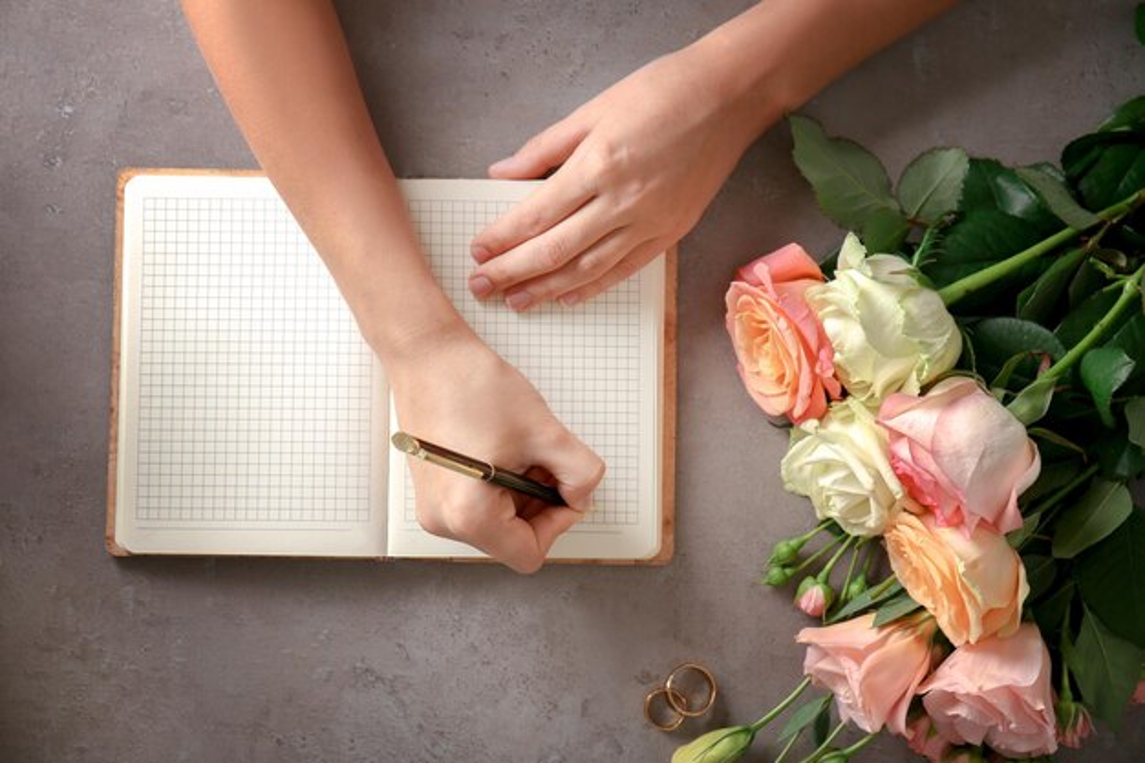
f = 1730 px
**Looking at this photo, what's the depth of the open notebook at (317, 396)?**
approximately 85 centimeters

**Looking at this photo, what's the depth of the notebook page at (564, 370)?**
approximately 85 centimeters

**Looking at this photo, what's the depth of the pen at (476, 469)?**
approximately 76 centimeters

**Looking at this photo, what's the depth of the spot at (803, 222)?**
approximately 87 centimeters

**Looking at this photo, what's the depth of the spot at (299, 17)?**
approximately 82 centimeters

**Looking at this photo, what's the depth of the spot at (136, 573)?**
approximately 87 centimeters

